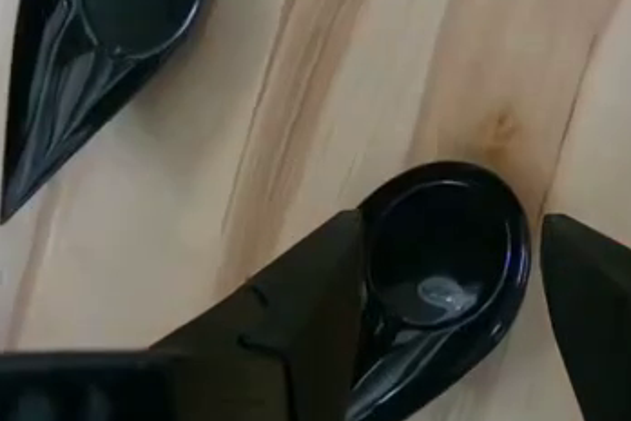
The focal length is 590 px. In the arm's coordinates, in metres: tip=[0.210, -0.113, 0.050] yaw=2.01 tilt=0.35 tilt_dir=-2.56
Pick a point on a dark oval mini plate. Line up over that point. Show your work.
Dark oval mini plate: pixel (445, 222)
Going straight down, the gripper lands at: (448, 208)
Error right in the picture ≈ -0.001 m
Error up in the picture ≈ -0.004 m
Picture right, in the arm's axes = (cos(yaw), sin(yaw)) = (cos(2.01), sin(2.01)) = (-0.425, 0.905)
Picture up, in the arm's axes = (-sin(yaw), cos(yaw)) = (-0.905, -0.425)
Move = error right × picture right + error up × picture up = -0.001 × (-0.425, 0.905) + (-0.004) × (-0.905, -0.425) = (0.004, 0.001) m
Goal = tip + move = (0.210, -0.113) + (0.004, 0.001) = (0.214, -0.112) m
Length of the move = √(0.004² + 0.001²) = 0.004 m
Lined up to begin with (within 0.02 m)? 0.004 < 0.02, so yes
